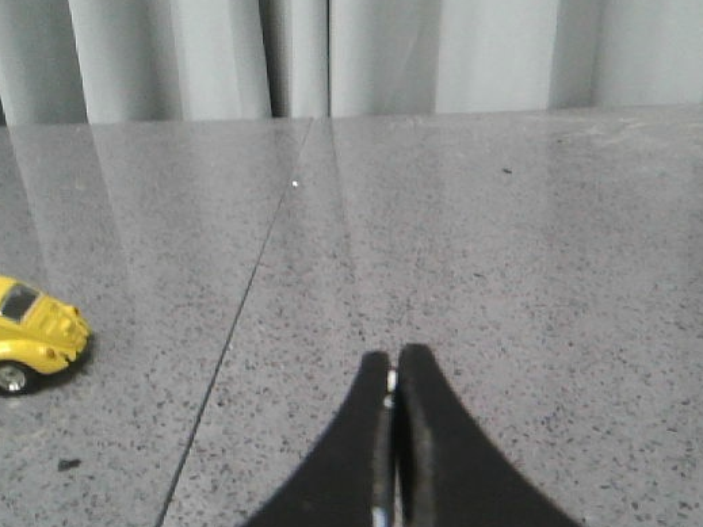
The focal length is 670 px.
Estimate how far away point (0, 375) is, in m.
0.273
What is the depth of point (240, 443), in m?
0.246
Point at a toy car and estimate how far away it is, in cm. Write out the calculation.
Position in the image: (23, 333)
Endpoints: (26, 285), (26, 390)
Span in pixels = 390 - 285 = 105 px
Actual span: about 4.5 cm
Depth = focal length * actual span / span in pixels = 670 * 4.5 / 105 = 28.7 cm
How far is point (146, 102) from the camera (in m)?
0.707
